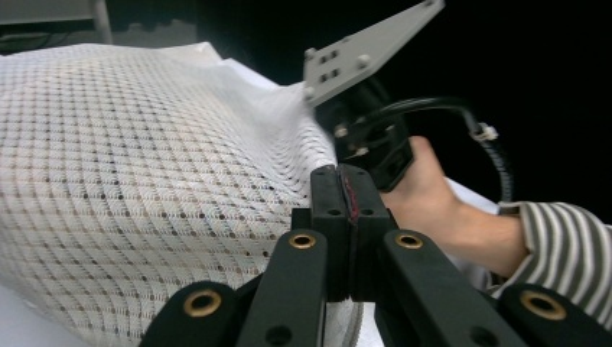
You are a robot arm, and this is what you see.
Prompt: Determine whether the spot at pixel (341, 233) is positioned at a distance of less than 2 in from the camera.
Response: No.

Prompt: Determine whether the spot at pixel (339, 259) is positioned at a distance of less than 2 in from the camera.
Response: No.

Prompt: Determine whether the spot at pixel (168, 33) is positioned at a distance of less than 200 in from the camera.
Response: Yes.

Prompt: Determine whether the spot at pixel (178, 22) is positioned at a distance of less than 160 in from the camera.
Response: Yes.

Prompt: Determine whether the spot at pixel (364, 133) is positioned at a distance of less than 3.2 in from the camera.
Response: No.

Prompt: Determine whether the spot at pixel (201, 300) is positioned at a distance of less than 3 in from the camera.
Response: Yes.

